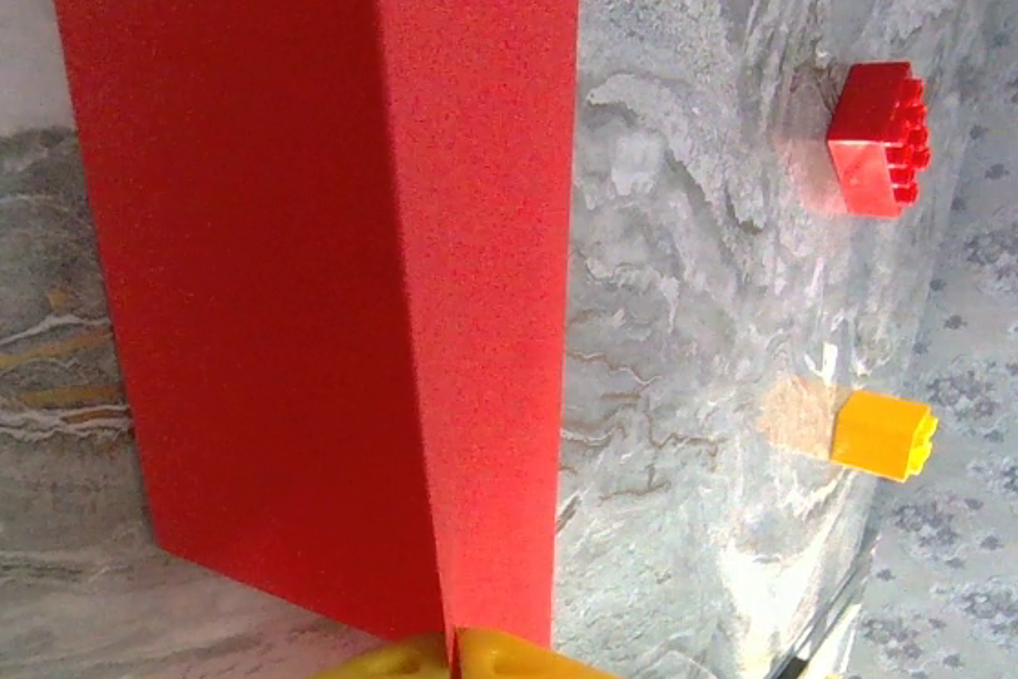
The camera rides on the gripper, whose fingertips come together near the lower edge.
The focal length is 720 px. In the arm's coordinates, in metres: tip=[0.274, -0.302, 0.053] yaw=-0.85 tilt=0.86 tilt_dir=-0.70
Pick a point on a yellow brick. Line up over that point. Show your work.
Yellow brick: at (882, 435)
Spot straight below the gripper: (273, 560)
Offset right in the image: about 0.363 m
Offset up in the image: about -0.079 m, after correcting for the viewing angle (in raw pixels, the point is above the landing spot)
Image right, in the arm's axes = (cos(yaw), sin(yaw)) = (cos(-0.85), sin(-0.85)) = (0.660, -0.751)
Image up, in the arm's axes = (-sin(yaw), cos(yaw)) = (0.751, 0.660)
Move = offset right * image right + offset up * image up = 0.363 * (0.660, -0.751) + (-0.079) * (0.751, 0.660) = (0.180, -0.325) m
New position = tip + move = (0.274, -0.302) + (0.180, -0.325) = (0.454, -0.627) m
Distance to move = sqrt(0.180^2 + (-0.325)^2) = 0.372 m
Lined up before moving (within 0.02 m)? 0.372 >= 0.02, so no
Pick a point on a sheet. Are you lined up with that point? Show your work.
Sheet: at (325, 289)
Spot straight below the gripper: (273, 560)
Offset right in the image: about -0.013 m, after correcting for the viewing angle (in raw pixels, the point is right of the landing spot)
Offset up in the image: about 0.051 m
Image right, in the arm's axes = (cos(yaw), sin(yaw)) = (cos(-0.85), sin(-0.85)) = (0.660, -0.751)
Image up, in the arm's axes = (-sin(yaw), cos(yaw)) = (0.751, 0.660)
Move = offset right * image right + offset up * image up = -0.013 * (0.660, -0.751) + 0.051 * (0.751, 0.660) = (0.030, 0.043) m
New position = tip + move = (0.274, -0.302) + (0.030, 0.043) = (0.304, -0.259) m
Distance to move = sqrt(0.030^2 + 0.043^2) = 0.052 m
Lined up (within 0.02 m)? 0.052 >= 0.02, so no
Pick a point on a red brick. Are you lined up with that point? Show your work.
Red brick: at (876, 137)
Spot straight below the gripper: (273, 560)
Offset right in the image: about 0.249 m
Offset up in the image: about 0.069 m
Image right, in the arm's axes = (cos(yaw), sin(yaw)) = (cos(-0.85), sin(-0.85)) = (0.660, -0.751)
Image up, in the arm's axes = (-sin(yaw), cos(yaw)) = (0.751, 0.660)
Move = offset right * image right + offset up * image up = 0.249 * (0.660, -0.751) + 0.069 * (0.751, 0.660) = (0.216, -0.141) m
New position = tip + move = (0.274, -0.302) + (0.216, -0.141) = (0.490, -0.443) m
Distance to move = sqrt(0.216^2 + (-0.141)^2) = 0.258 m
Lined up (within 0.02 m)? 0.258 >= 0.02, so no
